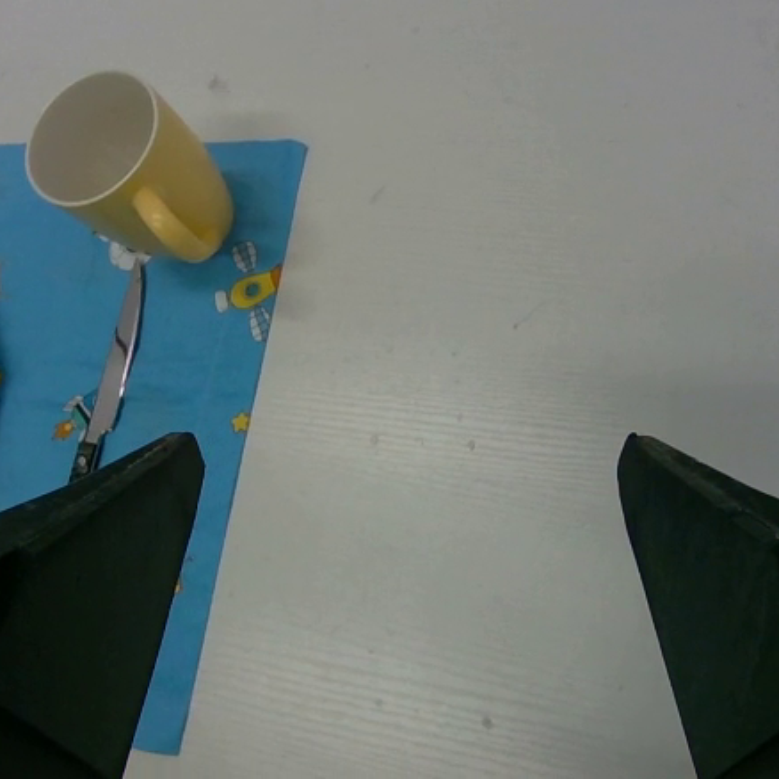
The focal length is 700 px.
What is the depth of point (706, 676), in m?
0.103
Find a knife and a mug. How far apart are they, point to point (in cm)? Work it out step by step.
Knife: pixel (120, 356), depth: about 43.2 cm
Mug: pixel (116, 157), depth: about 39.4 cm
Difference across the image: about 11.4 cm
Depth difference = 43.2 - 39.4 = 3.8 cm
Straight-line distance = sqrt(difference across the image^2 + depth difference^2) = sqrt(11.4^2 + 3.8^2) = 12.0 cm
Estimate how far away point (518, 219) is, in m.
0.391
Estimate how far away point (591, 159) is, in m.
0.389
